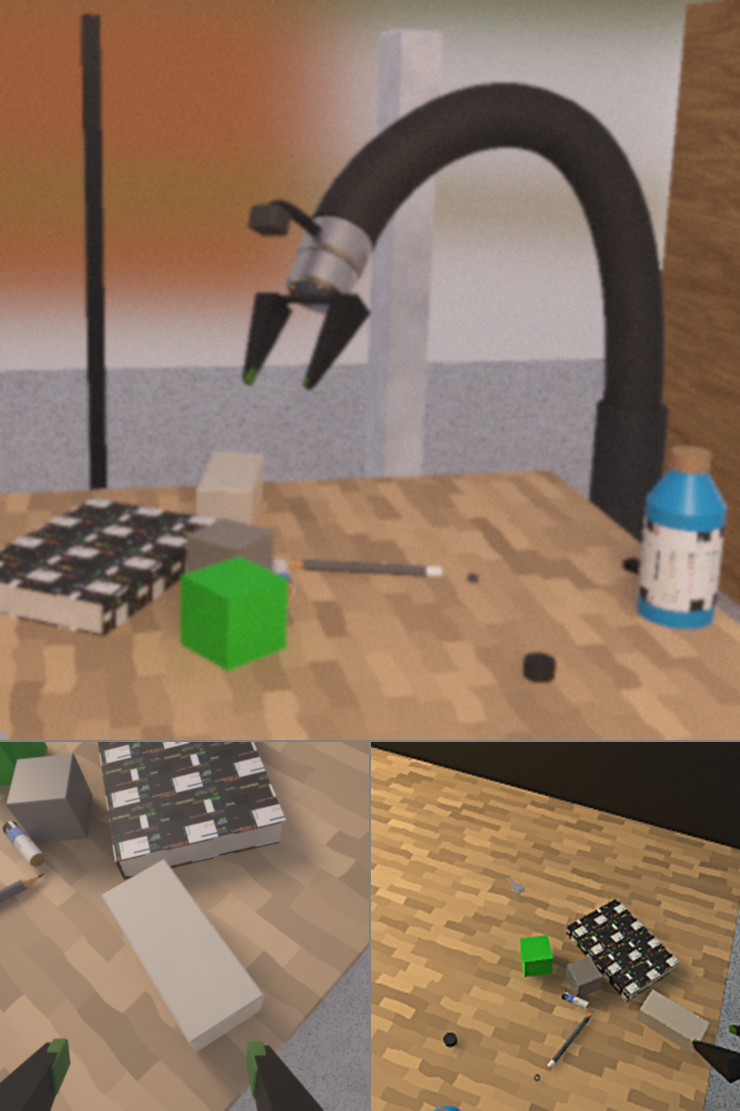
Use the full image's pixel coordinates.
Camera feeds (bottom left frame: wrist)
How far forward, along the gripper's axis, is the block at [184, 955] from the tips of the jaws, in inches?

3.6 inches from the fingertips.

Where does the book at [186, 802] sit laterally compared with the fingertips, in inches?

Maybe 0.4 inches right.

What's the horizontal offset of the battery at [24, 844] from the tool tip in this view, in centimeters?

My estimate is 12.7 centimeters left.

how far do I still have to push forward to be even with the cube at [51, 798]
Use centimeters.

18.5 centimeters.

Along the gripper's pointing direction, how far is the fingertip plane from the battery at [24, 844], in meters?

The battery at [24, 844] is 0.203 meters ahead.

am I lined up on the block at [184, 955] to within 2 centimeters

yes

